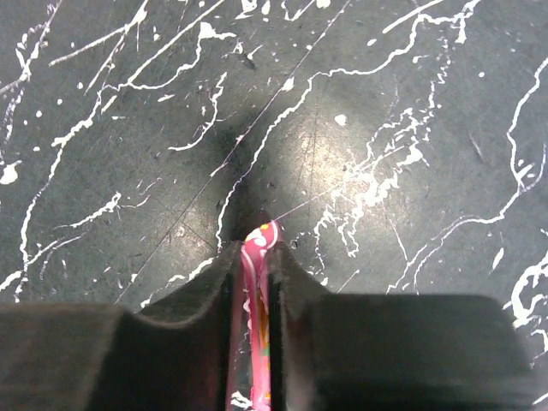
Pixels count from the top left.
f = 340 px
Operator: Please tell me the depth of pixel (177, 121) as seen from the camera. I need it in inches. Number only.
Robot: 5.7
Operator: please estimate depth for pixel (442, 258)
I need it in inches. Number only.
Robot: 6.3
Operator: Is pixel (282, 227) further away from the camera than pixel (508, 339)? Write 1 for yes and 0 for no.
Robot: 1
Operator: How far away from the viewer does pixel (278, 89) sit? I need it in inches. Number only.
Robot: 5.6
